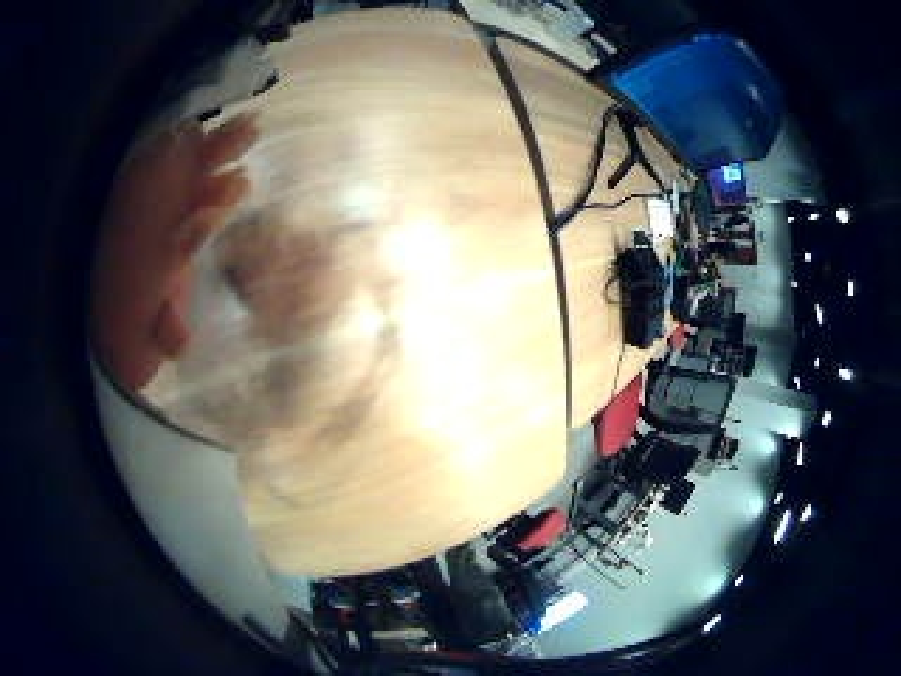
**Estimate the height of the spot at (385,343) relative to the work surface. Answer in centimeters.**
It's 0.0 cm up.

